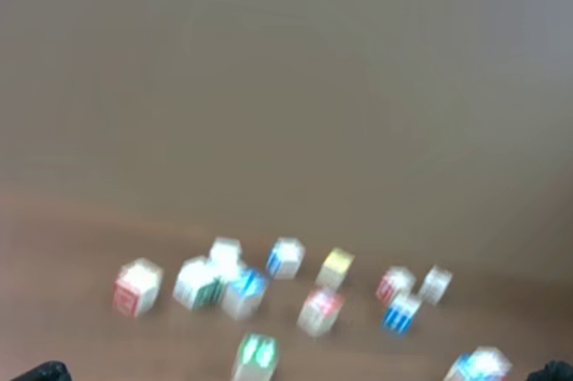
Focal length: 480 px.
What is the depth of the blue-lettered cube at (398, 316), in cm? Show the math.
Actual size: about 4.6 cm
Edge pixels: (393, 330), (408, 295)
Size in the image = sqrt((408 - 393)^2 + (330 - 295)^2) = 38 px
Distance = focal length * actual size / size in the image = 480 * 4.6 / 38 = 58.1 cm
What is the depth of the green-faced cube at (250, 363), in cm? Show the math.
Actual size: about 3.4 cm
Edge pixels: (235, 360), (274, 369)
Size in the image = sqrt((274 - 235)^2 + (369 - 360)^2) = 40 px
Distance = focal length * actual size / size in the image = 480 * 3.4 / 40 = 40.8 cm
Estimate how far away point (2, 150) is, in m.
0.551
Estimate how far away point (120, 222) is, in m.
0.587
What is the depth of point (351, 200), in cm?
69.8
